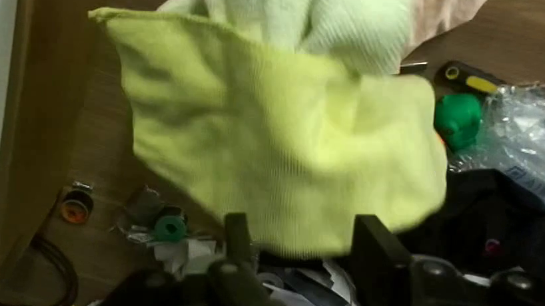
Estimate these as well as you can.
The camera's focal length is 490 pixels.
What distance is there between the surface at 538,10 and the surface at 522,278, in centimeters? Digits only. 61.8
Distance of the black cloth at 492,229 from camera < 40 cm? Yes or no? no
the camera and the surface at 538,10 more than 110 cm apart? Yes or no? no
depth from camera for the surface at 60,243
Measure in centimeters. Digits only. 78.9
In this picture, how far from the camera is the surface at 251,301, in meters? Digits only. 0.105
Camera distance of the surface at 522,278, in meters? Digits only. 0.126
